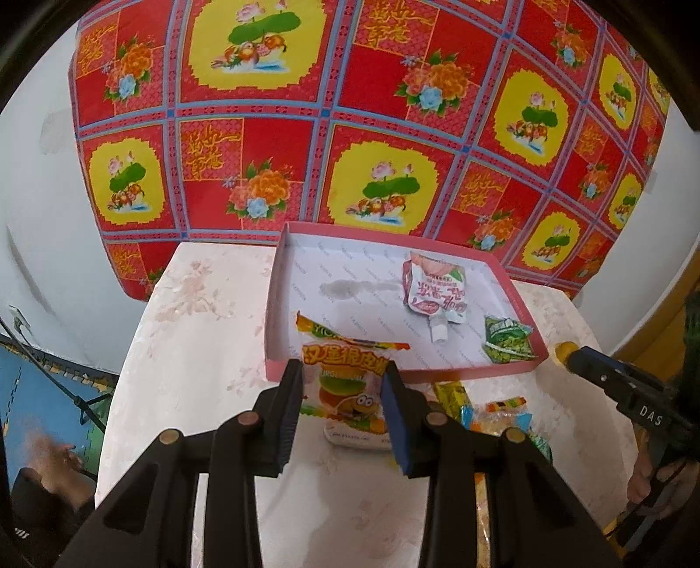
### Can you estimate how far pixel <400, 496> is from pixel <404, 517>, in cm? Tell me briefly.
approx 1.7 cm

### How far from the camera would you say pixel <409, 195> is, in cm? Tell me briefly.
Looks like 26.9 cm.

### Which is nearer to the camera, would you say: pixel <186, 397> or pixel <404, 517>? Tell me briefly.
Closer: pixel <404, 517>

